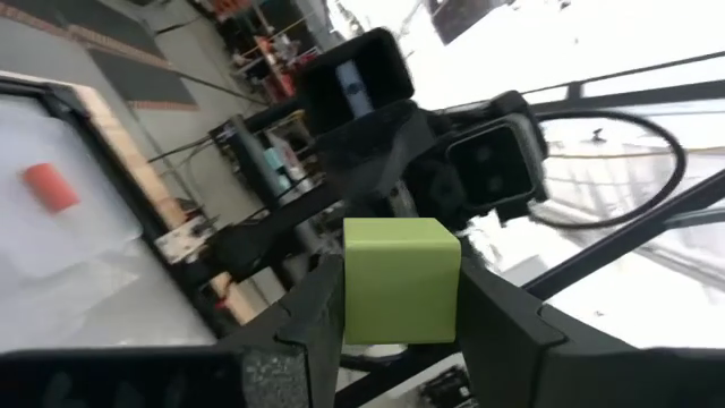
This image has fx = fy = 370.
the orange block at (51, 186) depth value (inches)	18.2
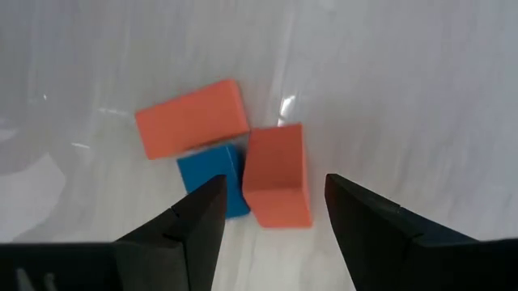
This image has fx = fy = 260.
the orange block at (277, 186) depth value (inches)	4.6
